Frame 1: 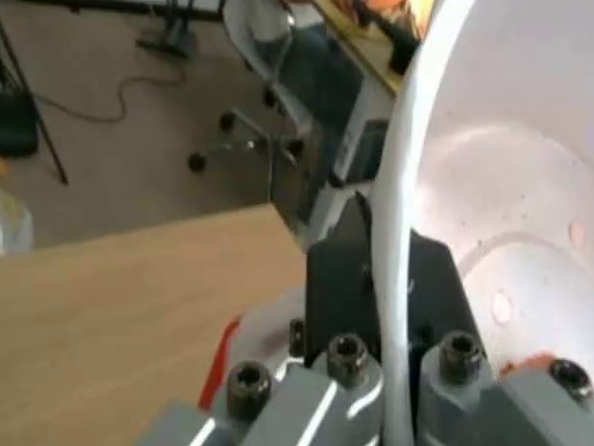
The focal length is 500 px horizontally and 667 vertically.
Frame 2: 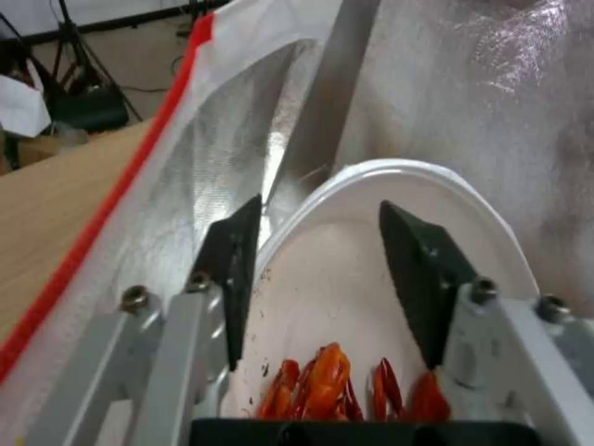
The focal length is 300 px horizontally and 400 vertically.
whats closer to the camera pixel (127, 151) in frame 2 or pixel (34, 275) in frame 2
pixel (34, 275) in frame 2
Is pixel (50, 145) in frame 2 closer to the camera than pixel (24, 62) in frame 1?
yes
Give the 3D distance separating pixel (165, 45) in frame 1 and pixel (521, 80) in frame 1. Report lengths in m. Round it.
2.8 metres
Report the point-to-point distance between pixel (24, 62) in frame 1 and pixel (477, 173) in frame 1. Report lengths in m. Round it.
2.5 metres
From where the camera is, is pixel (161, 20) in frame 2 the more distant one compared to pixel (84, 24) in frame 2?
yes
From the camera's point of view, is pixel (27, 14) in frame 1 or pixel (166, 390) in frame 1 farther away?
pixel (27, 14) in frame 1
